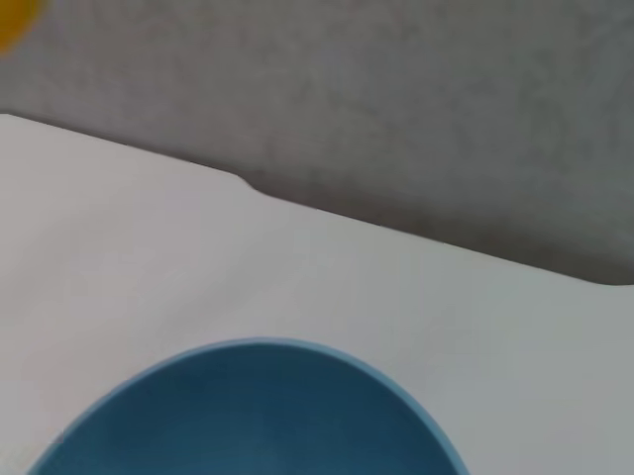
Input: Estimate how far from the lens pixel [367, 357] is.
Output: ~40.0 centimetres.
Input: distance from camera to pixel [479, 231]?
Output: ~55.6 centimetres.
Input: From where this photo was taken, how far away is pixel [475, 282]?
Output: ~47.8 centimetres.
Input: How far does the camera sit from pixel [534, 259]?
Output: ~54.9 centimetres.
Input: Find the distance between pixel [350, 103] and the camera.
Output: ~53.6 centimetres.
